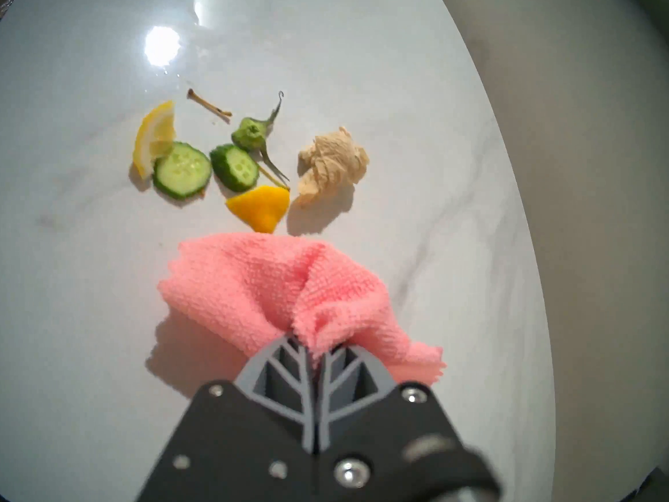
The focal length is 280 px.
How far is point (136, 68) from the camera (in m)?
0.130
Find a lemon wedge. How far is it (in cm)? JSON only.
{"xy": [154, 136], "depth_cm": 12.0}
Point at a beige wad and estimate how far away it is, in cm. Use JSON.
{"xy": [333, 161], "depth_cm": 17.3}
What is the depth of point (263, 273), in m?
0.117
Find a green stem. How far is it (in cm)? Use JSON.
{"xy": [252, 134], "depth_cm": 16.1}
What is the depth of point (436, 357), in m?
0.131
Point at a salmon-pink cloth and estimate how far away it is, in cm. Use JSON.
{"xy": [274, 285], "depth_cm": 11.6}
